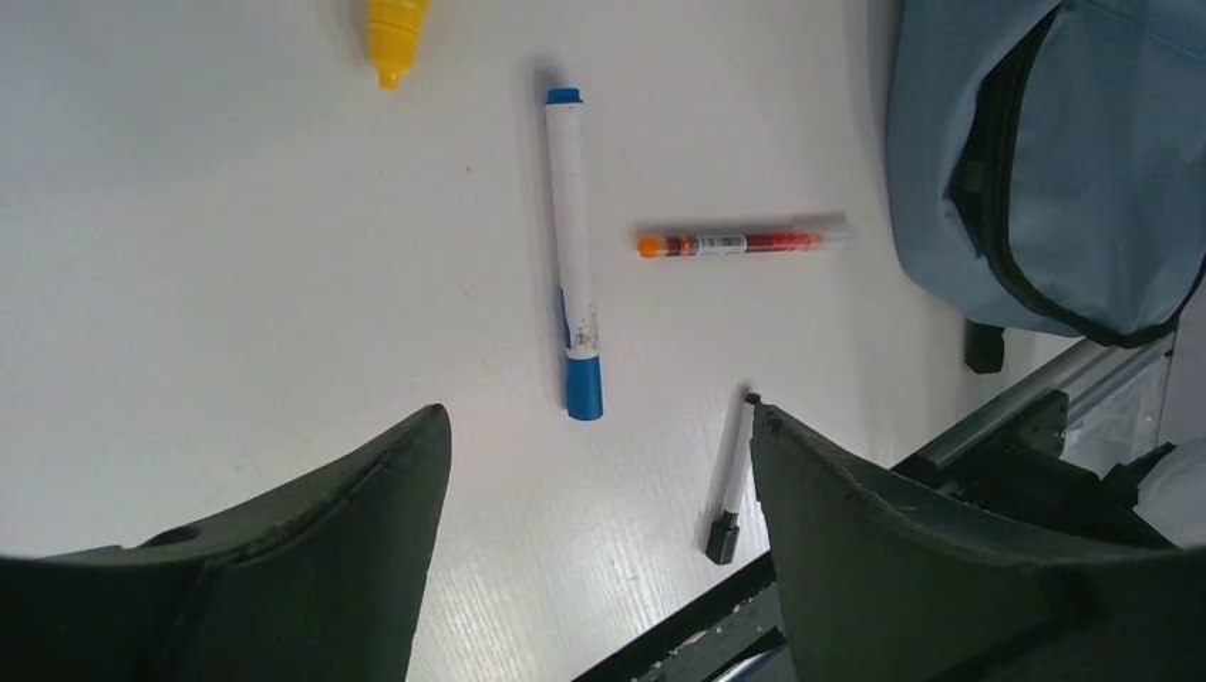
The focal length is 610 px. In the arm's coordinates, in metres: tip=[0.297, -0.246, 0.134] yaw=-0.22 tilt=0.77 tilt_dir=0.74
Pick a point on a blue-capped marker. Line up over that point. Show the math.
Blue-capped marker: at (563, 107)
Where the gripper would land: (456, 317)
Offset right in the image ≈ 0.044 m
Offset up in the image ≈ 0.084 m
Image right, in the arm's axes = (cos(yaw), sin(yaw)) = (cos(-0.22), sin(-0.22)) = (0.976, -0.218)
Image up, in the arm's axes = (-sin(yaw), cos(yaw)) = (0.218, 0.976)
Move = offset right * image right + offset up * image up = 0.044 * (0.976, -0.218) + 0.084 * (0.218, 0.976) = (0.061, 0.072) m
Target = tip + move = (0.297, -0.246) + (0.061, 0.072) = (0.358, -0.174) m
Distance to move = sqrt(0.061^2 + 0.072^2) = 0.094 m
Lined up before moving (within 0.02 m)? 0.094 >= 0.02, so no
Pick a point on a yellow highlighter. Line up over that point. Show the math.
Yellow highlighter: at (387, 27)
Where the gripper would land: (456, 317)
Offset right in the image ≈ -0.021 m
Offset up in the image ≈ 0.105 m
Image right, in the arm's axes = (cos(yaw), sin(yaw)) = (cos(-0.22), sin(-0.22)) = (0.976, -0.218)
Image up, in the arm's axes = (-sin(yaw), cos(yaw)) = (0.218, 0.976)
Move = offset right * image right + offset up * image up = -0.021 * (0.976, -0.218) + 0.105 * (0.218, 0.976) = (0.002, 0.107) m
Target = tip + move = (0.297, -0.246) + (0.002, 0.107) = (0.299, -0.139) m
Distance to move = sqrt(0.002^2 + 0.107^2) = 0.107 m
Lined up before moving (within 0.02 m)? 0.107 >= 0.02, so no
